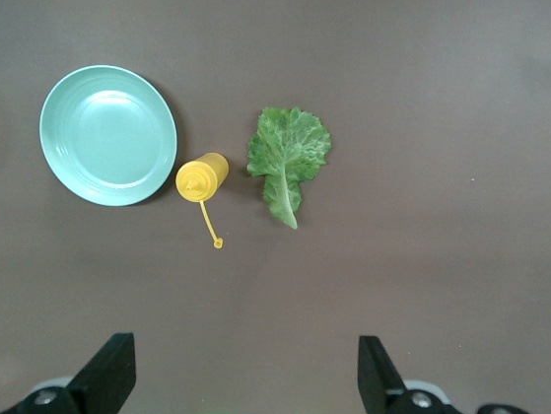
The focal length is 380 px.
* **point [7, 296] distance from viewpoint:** 24.9 in
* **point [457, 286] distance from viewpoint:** 23.9 in
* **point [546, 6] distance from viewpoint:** 20.1 in
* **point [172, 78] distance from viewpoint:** 21.4 in
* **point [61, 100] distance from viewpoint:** 21.2 in
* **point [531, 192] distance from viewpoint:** 22.4 in
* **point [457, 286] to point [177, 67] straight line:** 21.4 in
